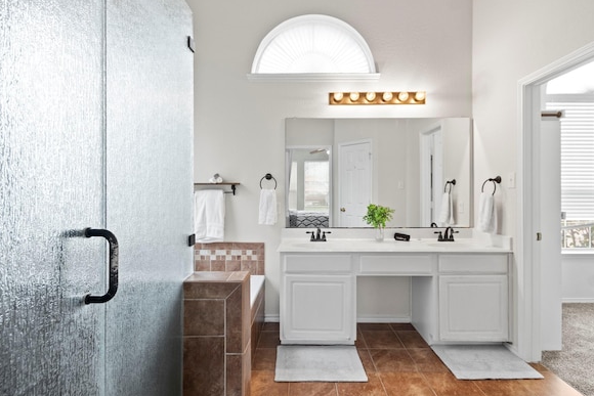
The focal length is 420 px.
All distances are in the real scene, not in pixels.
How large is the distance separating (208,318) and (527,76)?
255cm

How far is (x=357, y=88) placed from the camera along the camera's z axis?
12.3ft

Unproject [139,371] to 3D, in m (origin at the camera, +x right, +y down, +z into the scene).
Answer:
(-0.48, 0.53, 1.31)

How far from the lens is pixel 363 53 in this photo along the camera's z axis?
12.4 feet

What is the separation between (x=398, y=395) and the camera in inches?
97.6

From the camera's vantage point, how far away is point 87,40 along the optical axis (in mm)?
1014

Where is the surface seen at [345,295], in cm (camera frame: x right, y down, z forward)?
(36, 73, 317)

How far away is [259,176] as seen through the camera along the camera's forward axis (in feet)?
12.5

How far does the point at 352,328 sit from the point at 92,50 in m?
2.69

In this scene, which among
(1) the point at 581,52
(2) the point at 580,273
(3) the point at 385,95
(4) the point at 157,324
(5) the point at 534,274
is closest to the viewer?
(4) the point at 157,324

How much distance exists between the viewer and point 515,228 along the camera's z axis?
9.85ft

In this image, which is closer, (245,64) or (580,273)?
(245,64)

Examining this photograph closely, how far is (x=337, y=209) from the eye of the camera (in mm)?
3753

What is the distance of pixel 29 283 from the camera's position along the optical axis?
0.82 metres

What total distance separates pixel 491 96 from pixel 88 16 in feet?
10.4

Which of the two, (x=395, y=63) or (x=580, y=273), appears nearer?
(x=395, y=63)

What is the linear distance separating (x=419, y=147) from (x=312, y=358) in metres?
1.98

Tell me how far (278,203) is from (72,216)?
113 inches

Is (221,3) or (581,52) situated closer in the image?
(581,52)

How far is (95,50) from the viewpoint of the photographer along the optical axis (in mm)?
1051

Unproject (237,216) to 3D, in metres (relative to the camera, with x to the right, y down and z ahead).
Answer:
(-0.54, 0.16, 3.82)

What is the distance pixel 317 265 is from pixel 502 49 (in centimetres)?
216

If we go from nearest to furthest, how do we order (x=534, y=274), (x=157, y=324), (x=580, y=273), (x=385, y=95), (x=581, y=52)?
1. (x=157, y=324)
2. (x=581, y=52)
3. (x=534, y=274)
4. (x=385, y=95)
5. (x=580, y=273)
